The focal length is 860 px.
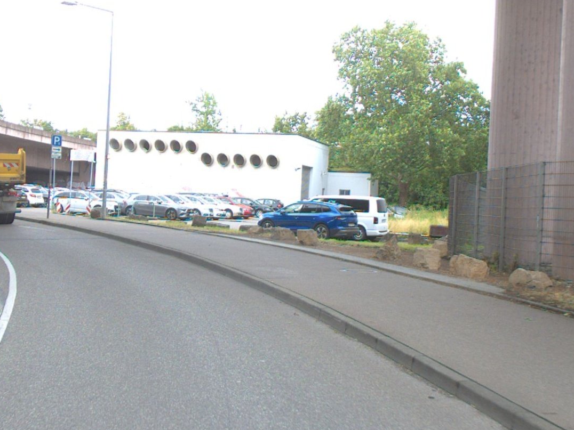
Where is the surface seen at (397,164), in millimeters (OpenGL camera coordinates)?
(10212, 4451, -80353)

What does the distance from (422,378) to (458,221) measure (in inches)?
656

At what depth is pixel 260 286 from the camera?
13.7 meters

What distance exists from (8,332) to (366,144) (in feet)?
236

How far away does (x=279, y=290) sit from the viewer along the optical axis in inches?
502

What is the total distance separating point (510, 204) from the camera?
18.6 meters

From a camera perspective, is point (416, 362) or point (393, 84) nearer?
point (416, 362)

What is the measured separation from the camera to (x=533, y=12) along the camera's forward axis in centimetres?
2110

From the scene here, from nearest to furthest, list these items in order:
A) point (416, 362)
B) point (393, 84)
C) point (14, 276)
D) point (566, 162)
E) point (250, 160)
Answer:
point (416, 362)
point (14, 276)
point (566, 162)
point (250, 160)
point (393, 84)

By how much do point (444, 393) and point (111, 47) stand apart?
30.7 m

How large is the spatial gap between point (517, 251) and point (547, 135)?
4.39 metres

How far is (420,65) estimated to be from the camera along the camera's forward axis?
78.6 metres

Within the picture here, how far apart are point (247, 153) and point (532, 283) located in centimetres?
6156

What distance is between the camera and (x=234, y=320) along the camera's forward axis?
10204mm

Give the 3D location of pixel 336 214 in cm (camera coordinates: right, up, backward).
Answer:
(208, 2, -3617)

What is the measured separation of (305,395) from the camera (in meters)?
6.64

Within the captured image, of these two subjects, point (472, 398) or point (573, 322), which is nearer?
point (472, 398)

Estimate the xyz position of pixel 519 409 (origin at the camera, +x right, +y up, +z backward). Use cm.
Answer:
(157, -125, -594)

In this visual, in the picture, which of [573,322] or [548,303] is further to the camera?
[548,303]

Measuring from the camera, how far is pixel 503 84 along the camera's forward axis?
70.8 feet

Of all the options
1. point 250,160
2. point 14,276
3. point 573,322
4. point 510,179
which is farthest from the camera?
point 250,160

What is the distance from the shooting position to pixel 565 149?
16.5 meters

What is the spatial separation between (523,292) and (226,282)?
15.5 ft
